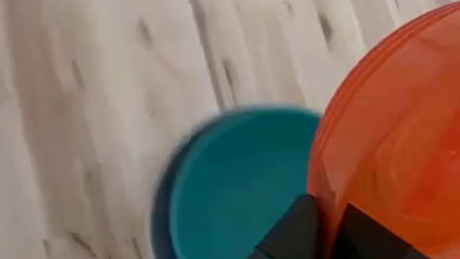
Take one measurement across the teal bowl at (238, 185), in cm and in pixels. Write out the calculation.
True span ≈ 12.5 cm
Edges: (174, 250), (298, 108)
Span in pixels = sqrt((298 - 174)^2 + (250 - 108)^2) = 189 px
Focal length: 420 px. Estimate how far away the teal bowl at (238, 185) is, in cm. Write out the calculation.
Depth = focal length * true span / span in pixels = 420 * 12.5 / 189 = 27.8 cm
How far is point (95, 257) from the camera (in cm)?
36.5
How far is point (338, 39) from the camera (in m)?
0.46
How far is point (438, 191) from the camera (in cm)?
14.3
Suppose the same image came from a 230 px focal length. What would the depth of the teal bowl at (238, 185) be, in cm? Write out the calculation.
Depth = focal length * true span / span in pixels = 230 * 12.5 / 189 = 15.2 cm
